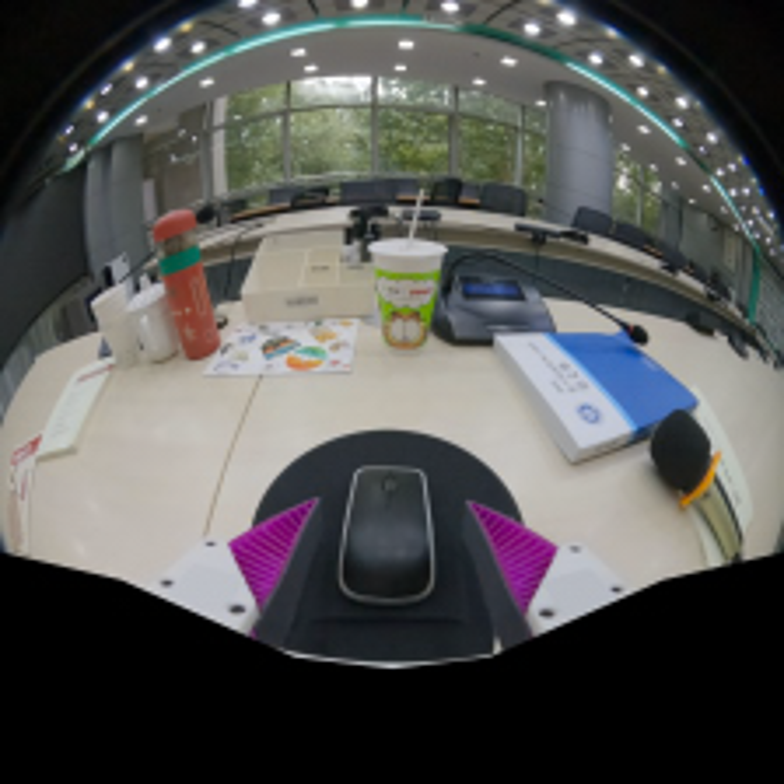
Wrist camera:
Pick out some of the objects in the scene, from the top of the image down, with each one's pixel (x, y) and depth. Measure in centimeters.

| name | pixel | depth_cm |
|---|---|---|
| conference microphone | [204, 215] | 35.2 |
| red bottle | [176, 243] | 28.8 |
| green and white cup | [407, 271] | 32.0 |
| beige storage box | [281, 285] | 46.6 |
| white mug | [155, 330] | 34.9 |
| black foam ball | [638, 334] | 36.6 |
| colorful sticker sheet | [274, 348] | 40.9 |
| blue and white book | [596, 393] | 29.6 |
| black computer mouse | [386, 558] | 17.2 |
| black mouse pad | [456, 621] | 15.2 |

